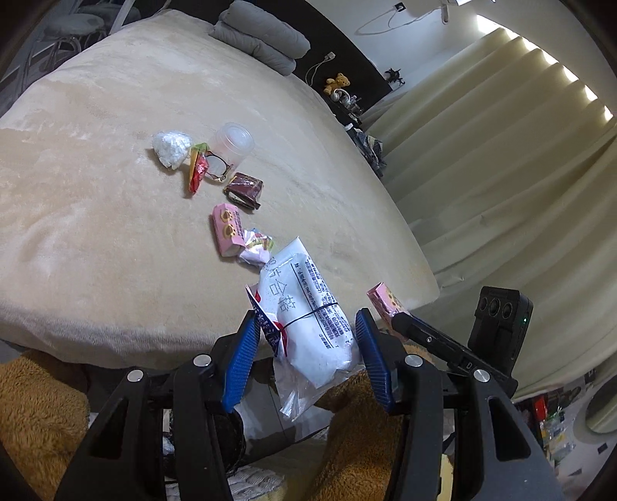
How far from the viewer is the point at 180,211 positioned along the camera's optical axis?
256 mm

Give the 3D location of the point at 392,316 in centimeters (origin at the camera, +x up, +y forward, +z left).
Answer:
(-5.6, 21.0, -7.8)

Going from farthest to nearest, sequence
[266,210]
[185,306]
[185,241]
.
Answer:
[266,210] > [185,241] > [185,306]

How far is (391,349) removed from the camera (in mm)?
85

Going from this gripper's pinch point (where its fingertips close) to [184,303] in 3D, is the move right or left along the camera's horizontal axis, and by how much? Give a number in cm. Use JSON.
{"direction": "left", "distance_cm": 12.8}

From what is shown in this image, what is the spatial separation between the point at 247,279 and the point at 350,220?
1.274 ft

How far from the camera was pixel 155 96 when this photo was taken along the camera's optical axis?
29.0 cm

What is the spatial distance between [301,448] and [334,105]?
7.458 ft

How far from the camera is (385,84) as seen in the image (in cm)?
187.9

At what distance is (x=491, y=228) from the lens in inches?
40.13

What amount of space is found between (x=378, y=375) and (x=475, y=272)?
4.332ft

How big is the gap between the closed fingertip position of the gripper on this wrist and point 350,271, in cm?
37.2

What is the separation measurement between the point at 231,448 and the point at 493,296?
0.614m

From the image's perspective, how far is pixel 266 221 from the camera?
37.2cm

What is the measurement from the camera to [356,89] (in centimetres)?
186.8

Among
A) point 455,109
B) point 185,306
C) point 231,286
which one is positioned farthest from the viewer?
point 455,109

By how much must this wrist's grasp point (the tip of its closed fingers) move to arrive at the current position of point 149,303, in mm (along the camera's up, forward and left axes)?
(-9, 56, 153)

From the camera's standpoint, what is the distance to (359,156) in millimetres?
1281

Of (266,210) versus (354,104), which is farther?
(354,104)

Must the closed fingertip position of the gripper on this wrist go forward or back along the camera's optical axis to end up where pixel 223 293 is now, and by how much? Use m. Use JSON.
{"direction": "forward", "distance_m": 0.129}

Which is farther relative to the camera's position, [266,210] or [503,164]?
[503,164]

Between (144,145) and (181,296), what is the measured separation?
0.225m

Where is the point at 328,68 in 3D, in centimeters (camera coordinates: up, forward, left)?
(166.6, 160.7, -16.0)

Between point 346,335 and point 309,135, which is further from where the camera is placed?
point 309,135

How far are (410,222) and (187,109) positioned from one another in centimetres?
145.8

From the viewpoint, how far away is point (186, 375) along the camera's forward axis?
66 mm

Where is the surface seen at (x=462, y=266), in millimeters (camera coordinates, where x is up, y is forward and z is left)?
(-48, 1110, -828)
